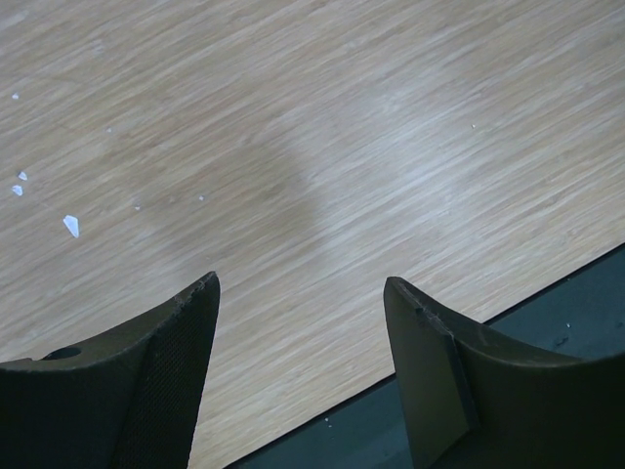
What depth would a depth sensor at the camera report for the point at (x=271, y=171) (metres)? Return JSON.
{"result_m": 0.276}
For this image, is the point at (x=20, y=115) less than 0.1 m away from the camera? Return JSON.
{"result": false}
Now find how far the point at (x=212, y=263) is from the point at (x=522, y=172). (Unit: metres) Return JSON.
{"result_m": 0.248}
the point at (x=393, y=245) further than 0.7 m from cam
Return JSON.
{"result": false}
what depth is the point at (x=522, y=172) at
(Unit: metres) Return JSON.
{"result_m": 0.297}
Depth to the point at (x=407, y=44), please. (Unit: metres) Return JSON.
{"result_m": 0.272}
